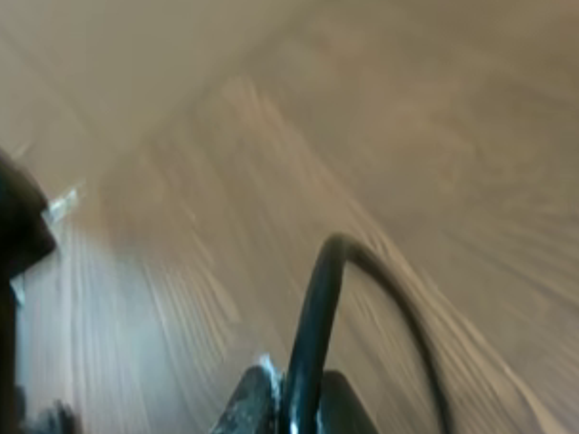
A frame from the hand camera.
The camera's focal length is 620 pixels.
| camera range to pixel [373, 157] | 66 centimetres |
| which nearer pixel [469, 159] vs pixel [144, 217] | pixel [469, 159] |
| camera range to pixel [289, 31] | 95 centimetres |
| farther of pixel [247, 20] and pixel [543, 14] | pixel [247, 20] |
